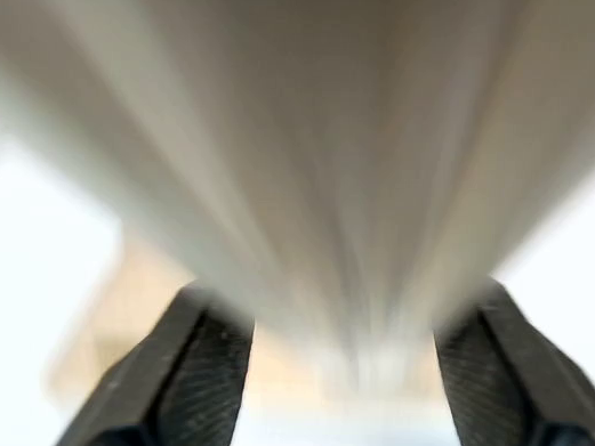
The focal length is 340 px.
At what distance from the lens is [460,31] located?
5.5cm

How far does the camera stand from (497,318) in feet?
0.190

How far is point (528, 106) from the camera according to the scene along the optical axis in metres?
0.063

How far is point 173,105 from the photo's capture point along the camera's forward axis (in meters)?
0.069

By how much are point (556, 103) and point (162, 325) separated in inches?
3.37

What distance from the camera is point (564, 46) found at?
0.058m

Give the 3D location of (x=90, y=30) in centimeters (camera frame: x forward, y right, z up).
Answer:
(7.0, -3.8, 3.5)

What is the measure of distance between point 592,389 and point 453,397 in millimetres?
28

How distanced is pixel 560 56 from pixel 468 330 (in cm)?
5.2

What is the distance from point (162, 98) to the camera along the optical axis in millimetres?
70

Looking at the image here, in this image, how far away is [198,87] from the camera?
6.7cm

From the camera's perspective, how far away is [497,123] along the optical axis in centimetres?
6.2

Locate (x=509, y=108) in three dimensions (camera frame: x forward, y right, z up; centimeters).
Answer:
(6.2, 3.9, 2.1)

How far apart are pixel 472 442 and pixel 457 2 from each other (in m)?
0.082

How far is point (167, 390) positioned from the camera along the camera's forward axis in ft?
0.187

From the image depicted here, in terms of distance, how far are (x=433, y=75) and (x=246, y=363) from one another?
2.75 inches

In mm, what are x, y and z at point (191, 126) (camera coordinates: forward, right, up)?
(70, -20, 18)
